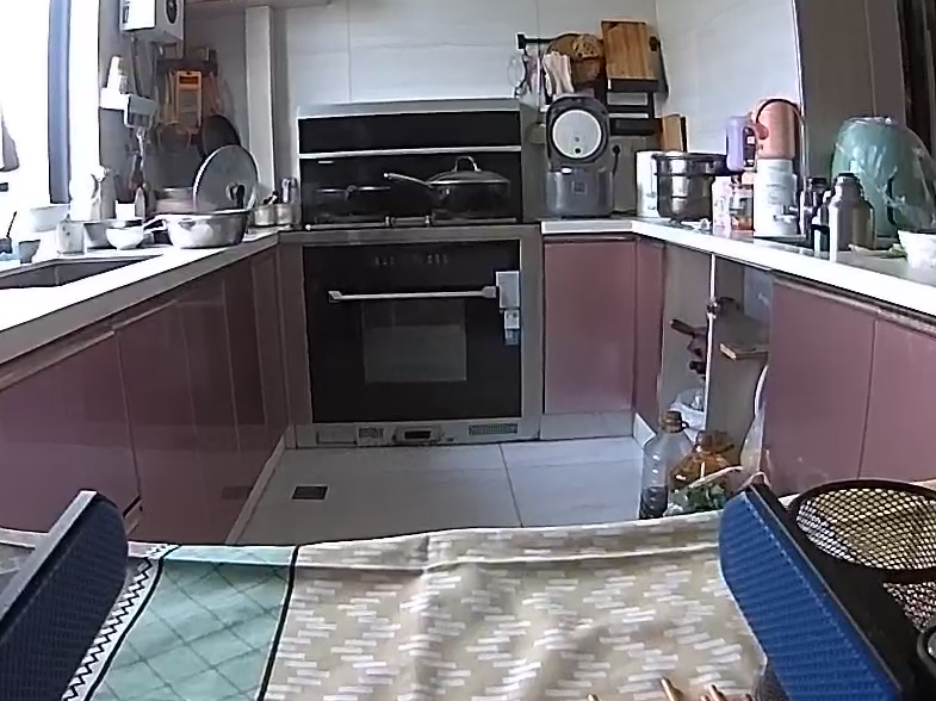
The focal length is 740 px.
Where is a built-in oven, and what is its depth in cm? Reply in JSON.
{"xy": [421, 321], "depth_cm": 256.8}
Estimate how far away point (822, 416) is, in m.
1.238
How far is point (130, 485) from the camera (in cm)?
116.4
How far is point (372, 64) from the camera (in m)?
2.975
